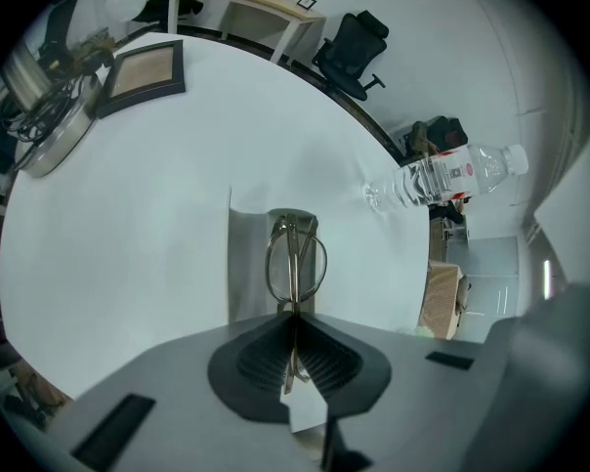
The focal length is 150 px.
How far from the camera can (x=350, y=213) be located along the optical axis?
21.2cm

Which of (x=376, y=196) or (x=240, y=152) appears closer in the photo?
(x=240, y=152)

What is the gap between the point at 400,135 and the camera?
5.597ft

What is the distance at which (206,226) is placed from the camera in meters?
0.123

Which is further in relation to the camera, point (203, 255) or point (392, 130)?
point (392, 130)

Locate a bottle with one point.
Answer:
[447,174]

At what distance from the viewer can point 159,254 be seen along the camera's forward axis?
101mm

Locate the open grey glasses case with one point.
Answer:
(248, 267)

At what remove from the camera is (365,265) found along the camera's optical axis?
0.220 m

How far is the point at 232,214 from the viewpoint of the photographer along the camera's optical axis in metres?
0.136

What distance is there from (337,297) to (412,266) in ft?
0.892

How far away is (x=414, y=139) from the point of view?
3.681 ft

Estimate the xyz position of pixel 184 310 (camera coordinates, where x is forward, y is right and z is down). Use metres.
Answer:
(0.105, -0.100, 0.067)

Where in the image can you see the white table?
(125,213)

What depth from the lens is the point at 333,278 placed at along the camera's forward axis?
7.40 inches

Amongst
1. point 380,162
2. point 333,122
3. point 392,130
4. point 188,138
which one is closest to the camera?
point 188,138

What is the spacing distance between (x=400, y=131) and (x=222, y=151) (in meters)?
2.655

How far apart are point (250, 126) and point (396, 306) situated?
40.5cm

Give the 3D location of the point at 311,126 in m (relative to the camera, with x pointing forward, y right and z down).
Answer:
(0.195, 0.025, -0.167)

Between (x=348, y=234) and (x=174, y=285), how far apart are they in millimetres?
216
